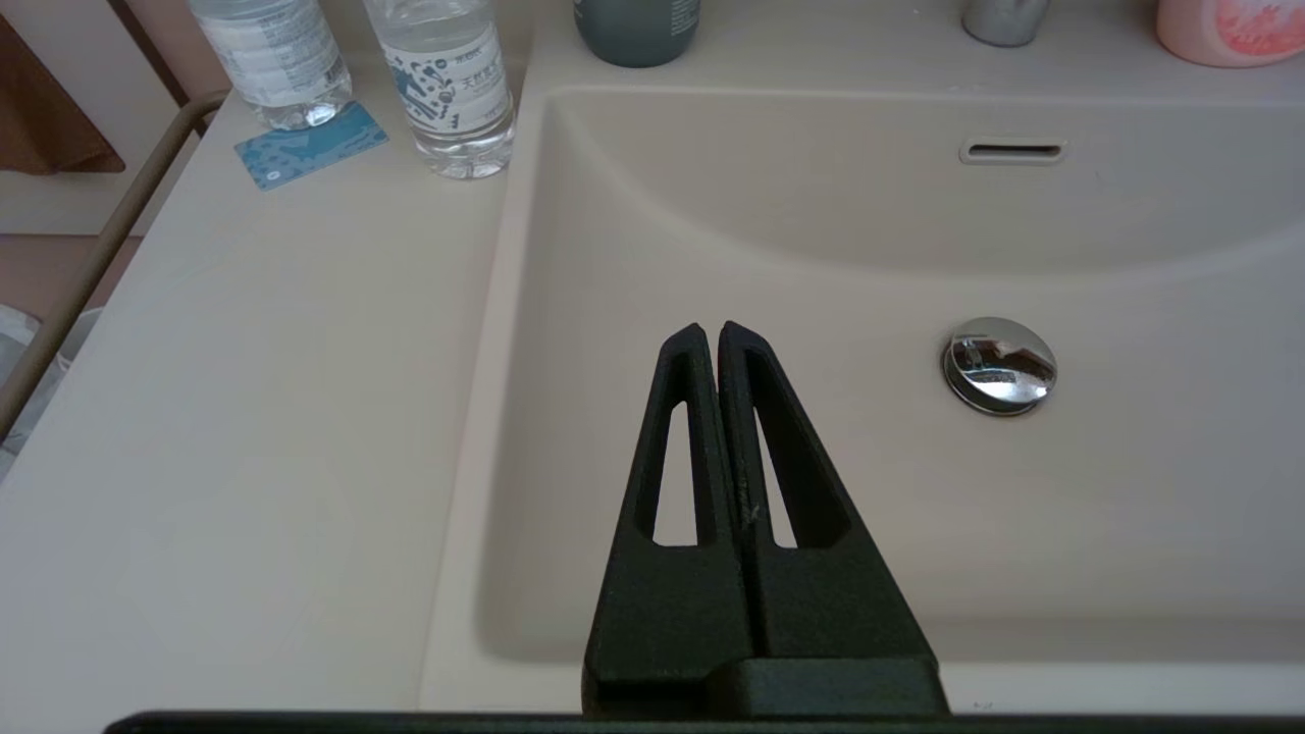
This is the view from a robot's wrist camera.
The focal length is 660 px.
Q: Set the gripper width for the chrome drain plug located at <998, 366>: how wide is it? Roughly is fine.
A: 7 centimetres
Q: Where along the depth axis is the chrome drain plug located at <998, 366>, counting from the camera? Roughly is fine.
A: 43 centimetres
